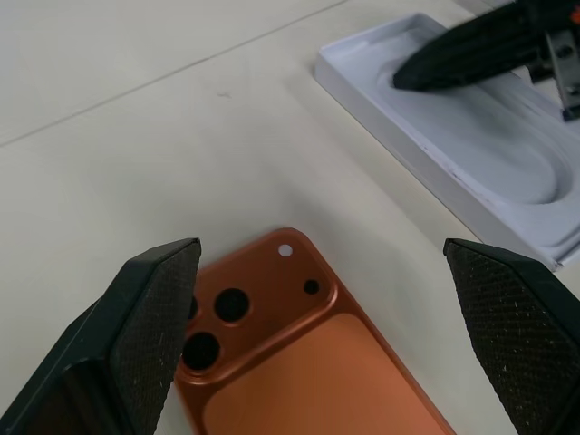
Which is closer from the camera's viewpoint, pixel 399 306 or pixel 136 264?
pixel 136 264

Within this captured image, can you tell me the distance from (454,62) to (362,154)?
0.077 meters

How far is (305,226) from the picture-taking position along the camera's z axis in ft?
0.627

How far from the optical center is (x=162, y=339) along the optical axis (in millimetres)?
74

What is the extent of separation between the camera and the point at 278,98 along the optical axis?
0.805 feet

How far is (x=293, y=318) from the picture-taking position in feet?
0.505

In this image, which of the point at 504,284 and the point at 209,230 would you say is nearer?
the point at 504,284

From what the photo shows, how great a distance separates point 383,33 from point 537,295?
9.91 inches

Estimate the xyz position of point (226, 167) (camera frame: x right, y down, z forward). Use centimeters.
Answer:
(-3.8, -3.0, 21.2)

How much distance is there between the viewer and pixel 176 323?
0.083 meters

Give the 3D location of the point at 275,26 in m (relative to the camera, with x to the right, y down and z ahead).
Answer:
(-0.012, -0.157, 0.290)

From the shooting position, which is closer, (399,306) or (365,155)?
(399,306)

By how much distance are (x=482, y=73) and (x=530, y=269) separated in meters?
0.179

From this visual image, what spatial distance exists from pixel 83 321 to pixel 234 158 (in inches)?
6.41

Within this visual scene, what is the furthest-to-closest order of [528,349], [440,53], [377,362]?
[440,53] → [377,362] → [528,349]

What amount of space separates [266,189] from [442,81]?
5.21 inches

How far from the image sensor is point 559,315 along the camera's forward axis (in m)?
0.061

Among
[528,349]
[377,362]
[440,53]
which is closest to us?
[528,349]

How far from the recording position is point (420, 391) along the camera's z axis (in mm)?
143

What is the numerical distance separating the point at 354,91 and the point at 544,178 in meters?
0.126

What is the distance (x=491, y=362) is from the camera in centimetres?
7.9

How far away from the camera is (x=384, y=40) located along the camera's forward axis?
271 mm

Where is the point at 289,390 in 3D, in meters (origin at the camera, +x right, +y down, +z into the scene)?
(0.000, 0.068, 0.141)
